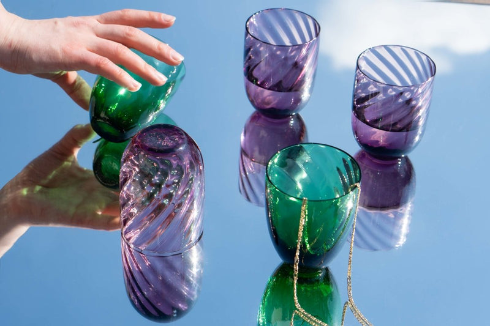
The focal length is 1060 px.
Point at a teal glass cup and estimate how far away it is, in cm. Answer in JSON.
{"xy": [312, 199], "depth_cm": 87.4}
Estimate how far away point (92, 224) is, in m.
0.885
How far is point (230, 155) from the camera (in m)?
0.969
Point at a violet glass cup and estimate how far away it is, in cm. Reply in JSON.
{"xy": [161, 191], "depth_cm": 82.9}
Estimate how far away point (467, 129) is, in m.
1.006
